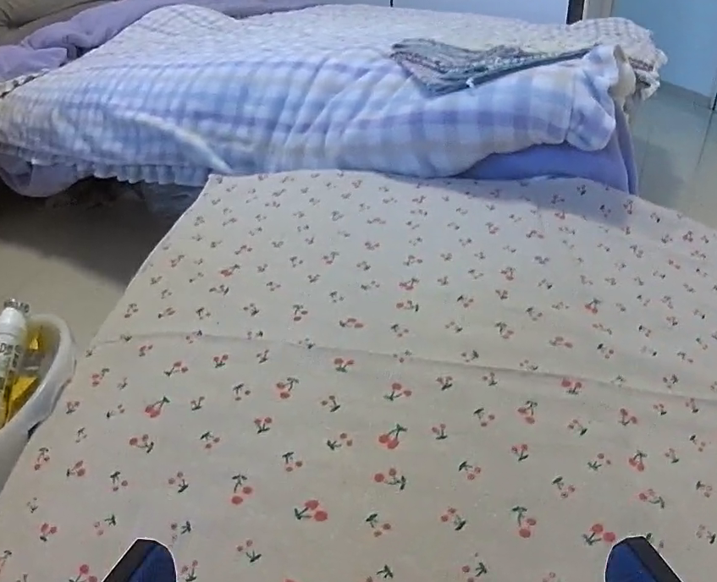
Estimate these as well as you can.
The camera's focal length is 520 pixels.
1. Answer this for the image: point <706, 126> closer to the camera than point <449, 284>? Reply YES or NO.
NO
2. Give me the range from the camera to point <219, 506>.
254 mm
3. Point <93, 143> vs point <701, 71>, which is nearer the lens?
Point <93, 143>
